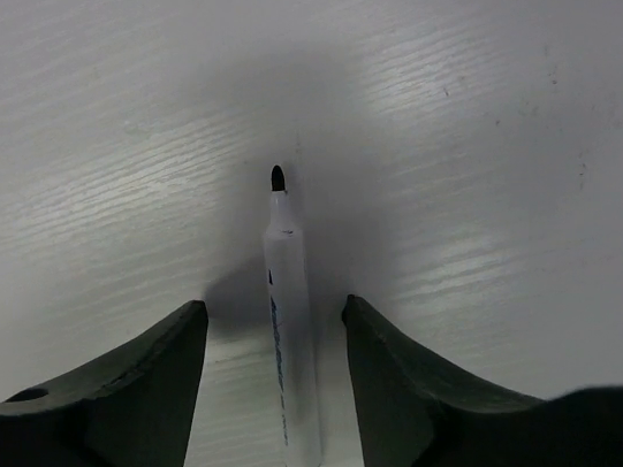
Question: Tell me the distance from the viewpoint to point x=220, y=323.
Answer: about 150 mm

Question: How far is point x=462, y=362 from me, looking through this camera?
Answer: about 154 mm

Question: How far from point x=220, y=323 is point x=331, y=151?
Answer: about 67 mm

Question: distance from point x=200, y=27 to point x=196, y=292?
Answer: about 80 mm

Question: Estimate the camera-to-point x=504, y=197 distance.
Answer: about 141 mm

